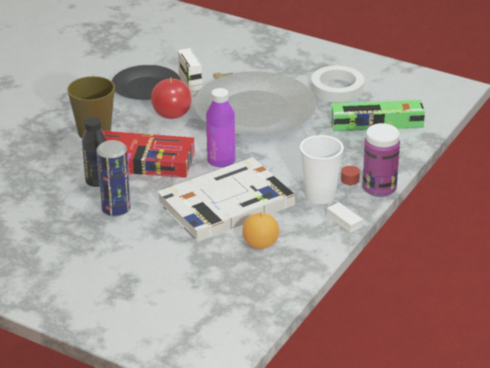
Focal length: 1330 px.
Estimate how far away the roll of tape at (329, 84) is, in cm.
268.6
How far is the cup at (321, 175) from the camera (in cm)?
242.2
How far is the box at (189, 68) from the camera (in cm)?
284.6
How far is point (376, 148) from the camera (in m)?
2.382
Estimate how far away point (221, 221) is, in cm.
234.5
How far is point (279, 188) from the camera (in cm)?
242.6
